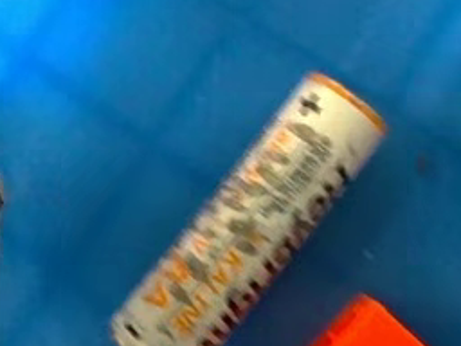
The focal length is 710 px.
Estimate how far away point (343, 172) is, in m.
0.10
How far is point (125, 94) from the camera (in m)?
0.12
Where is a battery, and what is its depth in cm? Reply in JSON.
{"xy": [245, 229], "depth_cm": 10.3}
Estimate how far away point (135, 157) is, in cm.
12.0
